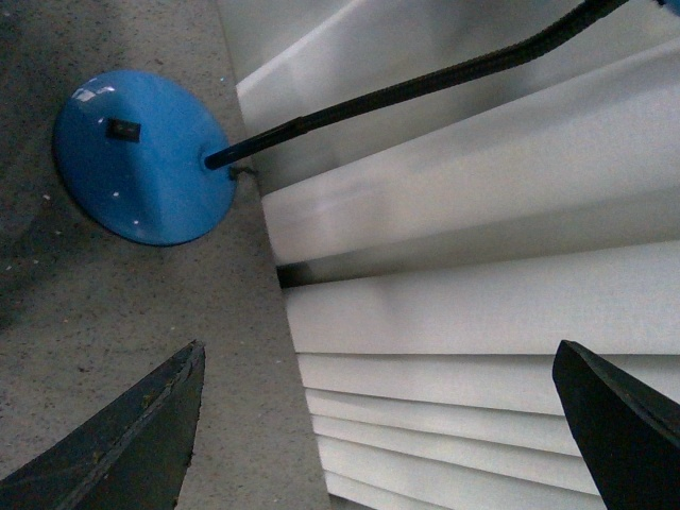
<question>Which of the two, point (658, 105) or point (449, 481), is further from the camera?</question>
<answer>point (449, 481)</answer>
<question>I want to know how far point (167, 132) is from the camera. Use centimeters.</question>
<answer>approx. 32.9 cm</answer>
<question>How much distance separates the camera from point (139, 327)? Use centimeters.</question>
<answer>approx. 31.5 cm</answer>
<question>Please give distance of point (167, 132) from point (26, 472). Use centimeters.</question>
<answer>approx. 31.2 cm</answer>
<question>How far back from the lens is point (26, 472)? Use centimeters.</question>
<answer>approx. 5.9 cm</answer>
<question>Distance of point (296, 134) from camera < 18 cm?</question>
<answer>no</answer>
<question>Report the depth value at point (430, 27). Use centimeters.</question>
<answer>approx. 28.8 cm</answer>
<question>Find the distance between point (139, 327) and point (658, 105). Use centimeters.</question>
<answer>approx. 34.5 cm</answer>
